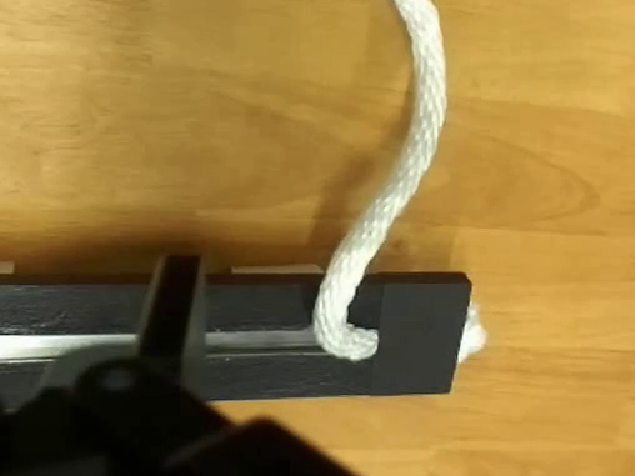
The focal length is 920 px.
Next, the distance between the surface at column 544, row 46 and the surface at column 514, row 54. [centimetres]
1.7

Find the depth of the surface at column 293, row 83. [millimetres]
471

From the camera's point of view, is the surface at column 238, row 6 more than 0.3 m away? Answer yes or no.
yes

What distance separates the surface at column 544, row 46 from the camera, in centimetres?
49.7

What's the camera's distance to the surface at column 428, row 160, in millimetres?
462

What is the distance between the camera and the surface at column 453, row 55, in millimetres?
486

